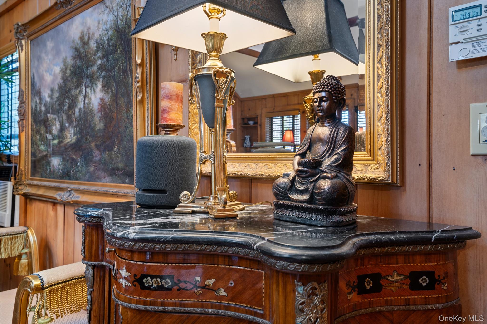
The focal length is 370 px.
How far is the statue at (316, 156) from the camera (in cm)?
83.5
